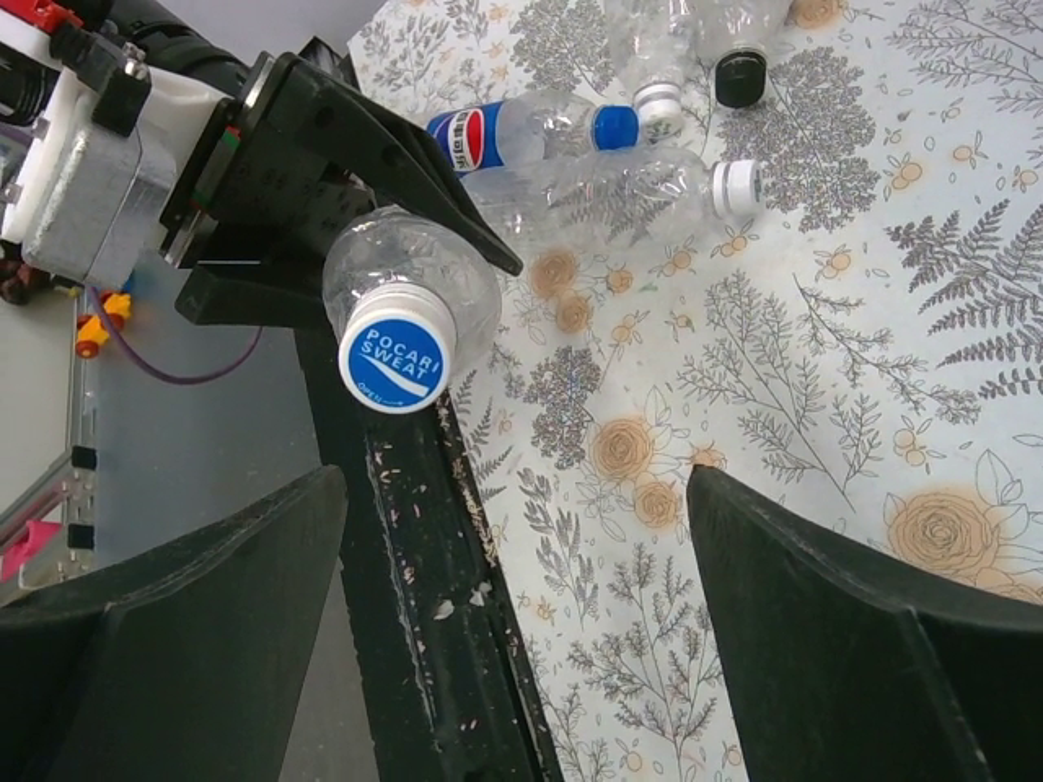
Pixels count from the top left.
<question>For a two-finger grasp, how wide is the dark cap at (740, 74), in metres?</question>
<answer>0.029 m, roughly.</answer>
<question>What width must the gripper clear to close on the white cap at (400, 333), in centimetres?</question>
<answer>I'd say 2.8 cm.</answer>
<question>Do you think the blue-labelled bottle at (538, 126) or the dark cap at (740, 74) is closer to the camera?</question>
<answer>The dark cap.</answer>
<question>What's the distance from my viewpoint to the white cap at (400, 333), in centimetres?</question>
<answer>Its depth is about 16.2 cm.</answer>
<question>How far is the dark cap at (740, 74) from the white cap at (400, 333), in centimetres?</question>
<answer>My estimate is 33.0 cm.</answer>
